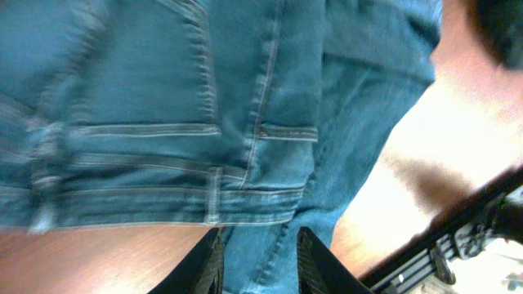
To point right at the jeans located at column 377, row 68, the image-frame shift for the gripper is up.
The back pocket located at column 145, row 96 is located 9.5 inches from the end effector's fingertips.
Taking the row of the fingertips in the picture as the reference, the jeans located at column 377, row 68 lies above it.
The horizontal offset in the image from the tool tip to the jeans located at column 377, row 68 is 5.9 inches right.
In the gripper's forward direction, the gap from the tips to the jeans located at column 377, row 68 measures 11.1 inches.
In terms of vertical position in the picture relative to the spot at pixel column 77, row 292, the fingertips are further up.
